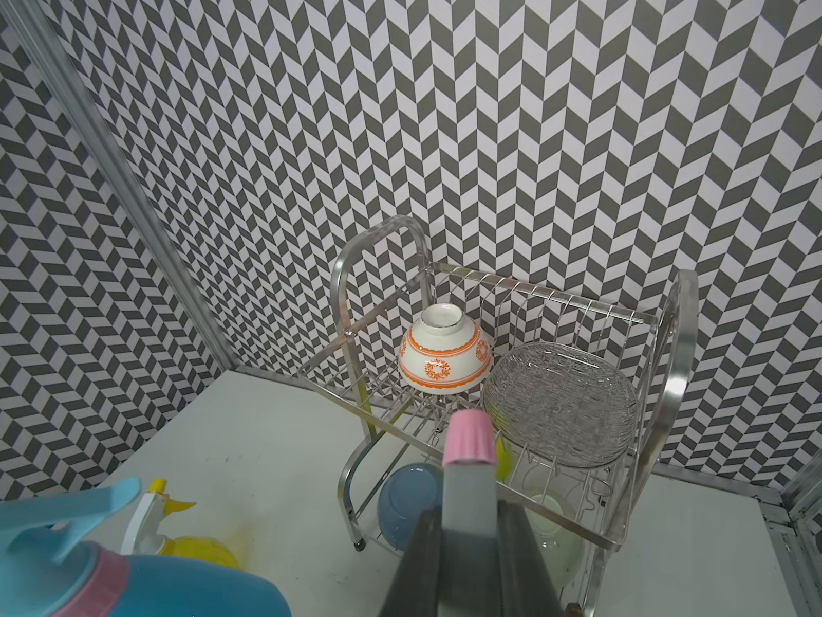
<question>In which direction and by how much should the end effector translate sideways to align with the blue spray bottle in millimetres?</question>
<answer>139 mm to the left</answer>
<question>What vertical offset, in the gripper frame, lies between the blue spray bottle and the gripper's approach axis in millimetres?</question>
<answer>45 mm down</answer>
